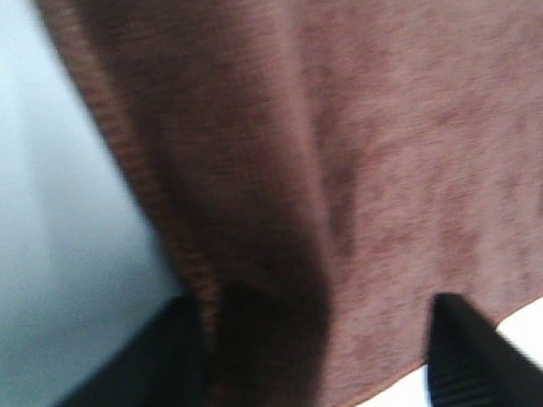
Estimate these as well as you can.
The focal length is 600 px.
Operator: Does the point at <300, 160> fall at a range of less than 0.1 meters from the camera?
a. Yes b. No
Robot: b
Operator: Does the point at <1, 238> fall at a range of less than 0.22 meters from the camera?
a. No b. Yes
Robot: b
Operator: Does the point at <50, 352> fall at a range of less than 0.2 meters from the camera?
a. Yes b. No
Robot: a
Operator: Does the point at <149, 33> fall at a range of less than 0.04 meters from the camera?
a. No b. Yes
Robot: a
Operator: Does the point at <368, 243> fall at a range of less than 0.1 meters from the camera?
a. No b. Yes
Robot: a
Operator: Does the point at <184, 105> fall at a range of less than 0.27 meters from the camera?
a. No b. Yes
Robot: b
